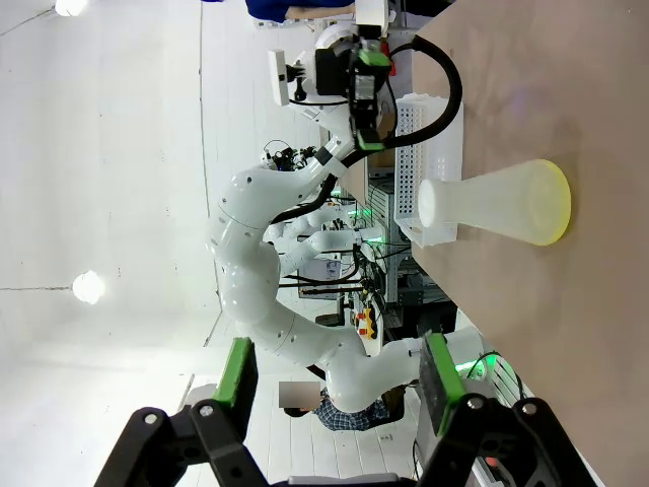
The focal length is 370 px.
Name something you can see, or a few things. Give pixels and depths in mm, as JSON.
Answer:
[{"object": "flask", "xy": [493, 209], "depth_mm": 376}]

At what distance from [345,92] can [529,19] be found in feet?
0.890

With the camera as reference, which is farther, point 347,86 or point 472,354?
point 472,354

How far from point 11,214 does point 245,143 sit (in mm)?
3161

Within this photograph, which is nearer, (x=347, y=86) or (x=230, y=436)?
(x=230, y=436)

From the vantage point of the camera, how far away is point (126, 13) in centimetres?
307.4

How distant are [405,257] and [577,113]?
5.283 ft

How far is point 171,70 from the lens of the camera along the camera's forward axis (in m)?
3.410

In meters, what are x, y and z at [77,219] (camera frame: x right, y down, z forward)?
(-2.955, -0.369, 3.671)

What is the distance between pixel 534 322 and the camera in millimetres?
435

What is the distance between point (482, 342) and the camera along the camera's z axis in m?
0.830

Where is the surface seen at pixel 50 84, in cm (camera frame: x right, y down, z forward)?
(-321.1, -192.9, 309.7)

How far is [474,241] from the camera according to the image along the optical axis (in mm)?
617

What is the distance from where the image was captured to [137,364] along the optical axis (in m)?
3.405

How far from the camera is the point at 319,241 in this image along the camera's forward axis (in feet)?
6.301

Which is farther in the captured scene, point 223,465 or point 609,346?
point 609,346

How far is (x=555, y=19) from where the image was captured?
311 mm

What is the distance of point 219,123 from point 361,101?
3718 millimetres
